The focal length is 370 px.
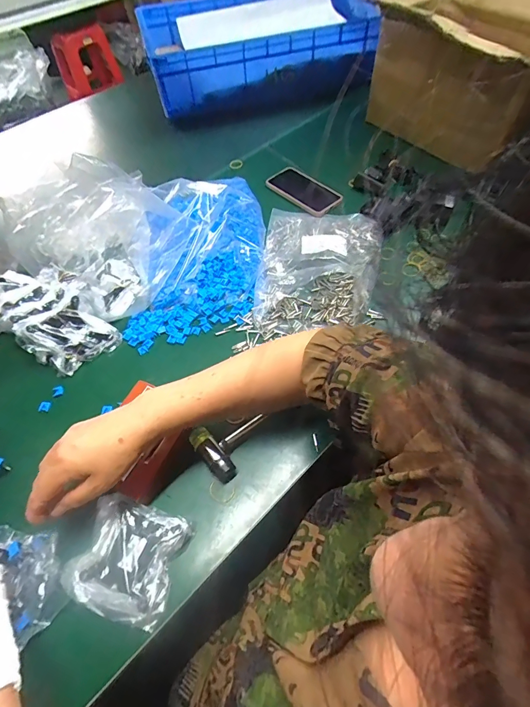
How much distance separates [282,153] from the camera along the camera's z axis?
1.21 m

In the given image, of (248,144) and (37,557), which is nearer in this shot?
(37,557)

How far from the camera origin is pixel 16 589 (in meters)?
0.39

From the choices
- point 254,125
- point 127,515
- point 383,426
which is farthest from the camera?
point 254,125

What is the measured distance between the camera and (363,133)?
1.04m

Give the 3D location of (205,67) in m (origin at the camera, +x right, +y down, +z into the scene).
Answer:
(-0.144, -0.692, 0.887)

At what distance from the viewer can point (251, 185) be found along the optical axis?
129.6 cm

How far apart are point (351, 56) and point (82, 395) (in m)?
1.02

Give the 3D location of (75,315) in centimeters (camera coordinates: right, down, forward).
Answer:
(-29.4, -6.0, 57.1)

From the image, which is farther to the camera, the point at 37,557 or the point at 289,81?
the point at 289,81

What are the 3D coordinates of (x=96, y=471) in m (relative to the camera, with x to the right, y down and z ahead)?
(-0.170, 0.119, 0.371)

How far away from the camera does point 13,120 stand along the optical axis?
5.976 feet

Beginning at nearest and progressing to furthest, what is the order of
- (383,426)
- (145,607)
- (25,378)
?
(383,426)
(145,607)
(25,378)

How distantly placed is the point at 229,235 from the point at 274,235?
0.281 ft

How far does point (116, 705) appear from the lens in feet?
2.29

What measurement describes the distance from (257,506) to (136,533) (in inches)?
5.65

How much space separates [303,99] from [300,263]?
2.376 ft

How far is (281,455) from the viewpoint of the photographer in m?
0.48

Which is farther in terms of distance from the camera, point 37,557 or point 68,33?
point 68,33

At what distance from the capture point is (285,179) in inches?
34.07

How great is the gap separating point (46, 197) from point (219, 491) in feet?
2.12

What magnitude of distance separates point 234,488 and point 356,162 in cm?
108.6

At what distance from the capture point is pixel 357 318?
1.945 ft
